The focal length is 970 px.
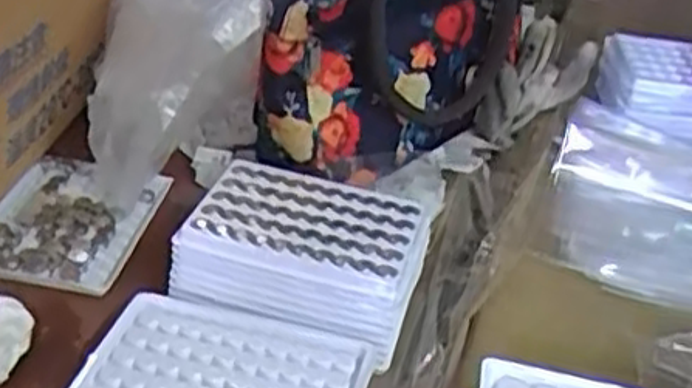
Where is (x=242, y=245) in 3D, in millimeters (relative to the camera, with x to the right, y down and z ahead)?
(-55, 27, 519)

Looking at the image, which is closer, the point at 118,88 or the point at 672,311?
the point at 672,311

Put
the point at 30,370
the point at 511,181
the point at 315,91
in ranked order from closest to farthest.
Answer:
1. the point at 30,370
2. the point at 315,91
3. the point at 511,181

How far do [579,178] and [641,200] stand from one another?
3.9 cm

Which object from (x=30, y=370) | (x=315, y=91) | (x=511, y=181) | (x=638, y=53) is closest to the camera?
(x=30, y=370)

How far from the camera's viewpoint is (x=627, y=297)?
0.533m

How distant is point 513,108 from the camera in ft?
2.324

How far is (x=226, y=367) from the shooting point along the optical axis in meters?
0.480

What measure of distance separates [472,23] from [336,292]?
264 millimetres

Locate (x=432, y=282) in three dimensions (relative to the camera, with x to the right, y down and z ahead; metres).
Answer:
(0.053, 0.054, 0.593)

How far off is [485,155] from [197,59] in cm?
23.0

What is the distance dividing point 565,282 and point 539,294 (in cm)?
2.3

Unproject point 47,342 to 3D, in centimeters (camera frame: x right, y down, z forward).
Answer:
(-15.7, 7.8, 51.2)

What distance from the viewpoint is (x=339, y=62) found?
1.988ft

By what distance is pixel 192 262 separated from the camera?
526 mm

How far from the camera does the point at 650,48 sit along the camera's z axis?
73.7cm

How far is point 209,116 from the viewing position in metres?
0.709

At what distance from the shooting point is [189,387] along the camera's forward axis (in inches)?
18.40

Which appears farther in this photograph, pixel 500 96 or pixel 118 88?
pixel 500 96

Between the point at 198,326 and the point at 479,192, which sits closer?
the point at 198,326

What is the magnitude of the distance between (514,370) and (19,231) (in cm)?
30.8

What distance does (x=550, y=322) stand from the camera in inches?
19.84
